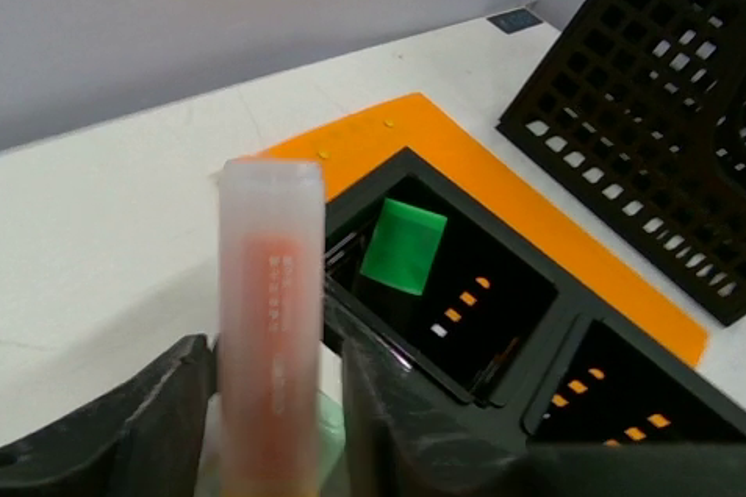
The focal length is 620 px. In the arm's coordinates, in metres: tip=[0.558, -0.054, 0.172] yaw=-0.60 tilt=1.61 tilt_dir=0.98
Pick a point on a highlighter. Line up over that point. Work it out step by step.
Highlighter: at (271, 294)
Going straight down, the gripper lands at: (272, 351)
Gap right in the image ≈ -0.006 m
Gap up in the image ≈ 0.002 m
Image right, in the arm's axes = (cos(yaw), sin(yaw)) = (cos(-0.60), sin(-0.60)) = (0.825, -0.565)
Image up, in the arm's axes = (-sin(yaw), cos(yaw)) = (0.565, 0.825)
Move = gap right × image right + gap up × image up = -0.006 × (0.825, -0.565) + 0.002 × (0.565, 0.825) = (-0.004, 0.005) m
Target = tip + move = (0.558, -0.054) + (-0.004, 0.005) = (0.554, -0.049) m
Distance to move = √((-0.004)² + 0.005²) = 0.006 m
Lined up before moving (within 0.02 m)? 0.006 < 0.02, so yes
